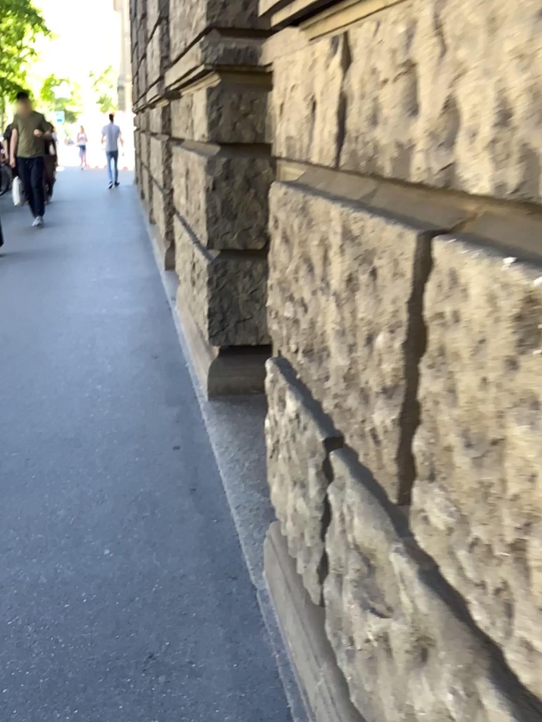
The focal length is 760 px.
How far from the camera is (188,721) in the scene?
6.04 ft

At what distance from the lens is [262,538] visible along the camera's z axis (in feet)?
8.41

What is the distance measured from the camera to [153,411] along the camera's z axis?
12.8 ft

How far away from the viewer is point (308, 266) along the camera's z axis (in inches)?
68.1

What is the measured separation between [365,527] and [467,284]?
2.02 feet

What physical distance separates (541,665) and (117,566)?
1.92m

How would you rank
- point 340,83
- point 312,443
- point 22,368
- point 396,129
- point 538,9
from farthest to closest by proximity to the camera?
point 22,368 → point 312,443 → point 340,83 → point 396,129 → point 538,9

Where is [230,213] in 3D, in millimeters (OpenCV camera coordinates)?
(-201, -738, 3802)

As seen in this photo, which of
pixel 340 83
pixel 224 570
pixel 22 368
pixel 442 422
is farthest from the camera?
pixel 22 368

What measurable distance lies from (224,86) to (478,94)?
3.09 metres

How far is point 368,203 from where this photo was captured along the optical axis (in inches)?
58.4

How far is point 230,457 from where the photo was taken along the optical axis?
3334mm

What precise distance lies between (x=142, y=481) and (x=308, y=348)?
5.28 ft

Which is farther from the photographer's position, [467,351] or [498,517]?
[467,351]

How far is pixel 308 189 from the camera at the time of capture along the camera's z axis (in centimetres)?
180

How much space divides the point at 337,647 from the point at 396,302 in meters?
0.85

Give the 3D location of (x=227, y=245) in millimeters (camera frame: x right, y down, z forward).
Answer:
(-223, -590, 3877)

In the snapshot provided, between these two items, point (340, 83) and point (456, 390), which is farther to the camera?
point (340, 83)

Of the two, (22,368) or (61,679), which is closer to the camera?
(61,679)

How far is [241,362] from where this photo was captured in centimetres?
400

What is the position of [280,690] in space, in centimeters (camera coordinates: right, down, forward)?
(2, 85, 195)

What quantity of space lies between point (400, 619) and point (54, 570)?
1.57 metres

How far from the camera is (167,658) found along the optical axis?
2.07 metres
